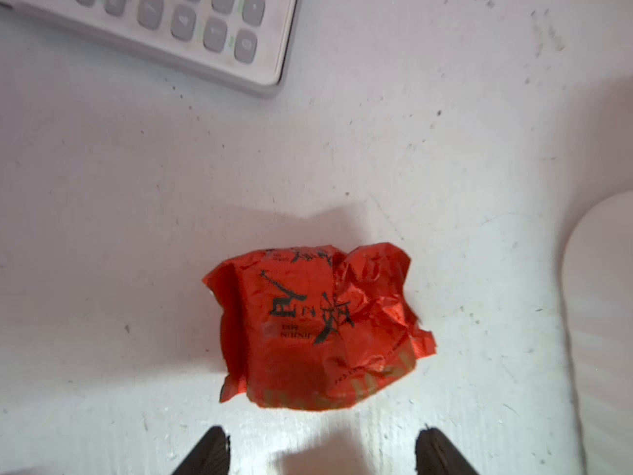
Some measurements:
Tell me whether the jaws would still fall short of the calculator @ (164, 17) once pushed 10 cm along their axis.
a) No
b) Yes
a

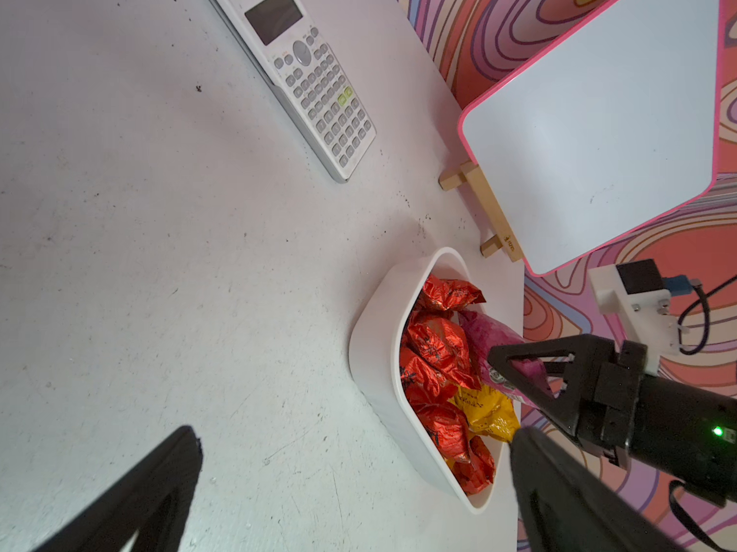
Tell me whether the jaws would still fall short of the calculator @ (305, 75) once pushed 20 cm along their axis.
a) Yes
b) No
a

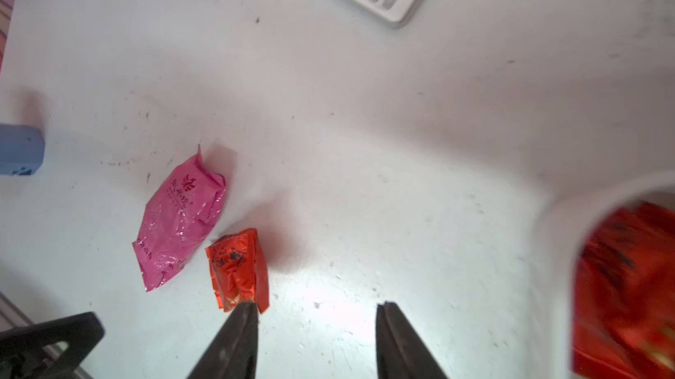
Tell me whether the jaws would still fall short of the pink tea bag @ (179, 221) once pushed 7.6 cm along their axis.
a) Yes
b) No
a

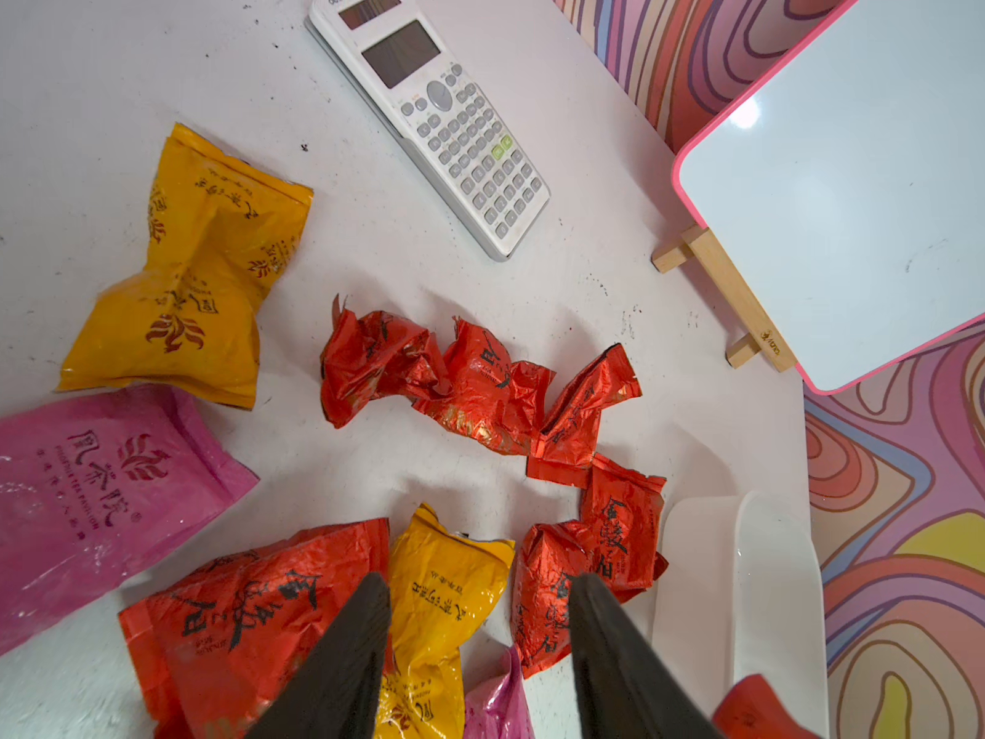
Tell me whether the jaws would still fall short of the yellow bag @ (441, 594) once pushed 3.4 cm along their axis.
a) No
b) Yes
b

